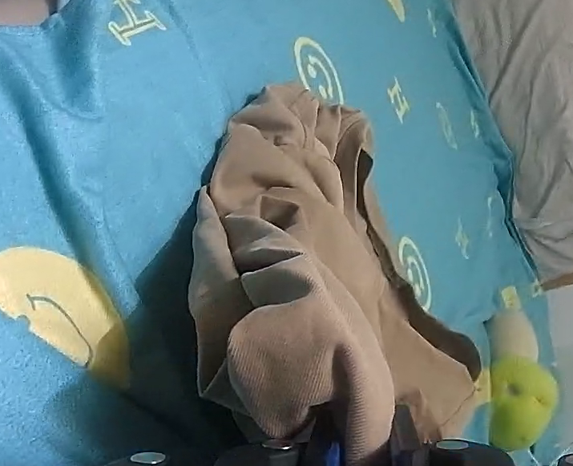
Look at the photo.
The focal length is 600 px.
nearer to lens (the spot at <152, 438> / the spot at <115, 15>): The spot at <152, 438>
more distant of the spot at <214, 262> / the spot at <365, 135>: The spot at <365, 135>
depth at the spot at <75, 350>: 20.9 cm
the spot at <415, 70> z distance from camera: 78.2 cm
